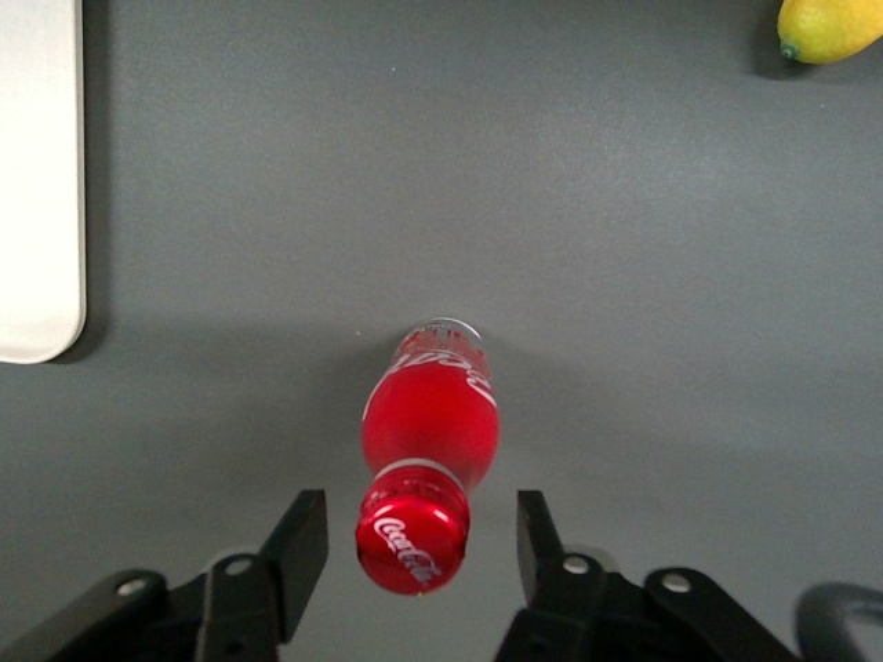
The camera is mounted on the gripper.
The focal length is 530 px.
<question>Not the length, the width: how wide is the cap at 411,530?</question>
<answer>0.027 m.</answer>
